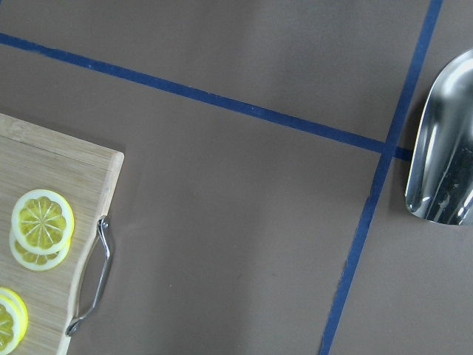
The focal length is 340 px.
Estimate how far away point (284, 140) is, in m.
0.31
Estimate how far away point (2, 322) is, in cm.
30.9
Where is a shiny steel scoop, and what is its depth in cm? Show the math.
Location: (439, 190)
Opposite edges: (439, 75), (439, 222)
Span in the image = 222 - 75 = 147 px
Real span: about 11.8 cm
Depth = focal length * real span / span in the image = 340 * 11.8 / 147 = 27.3 cm
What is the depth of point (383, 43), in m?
0.30
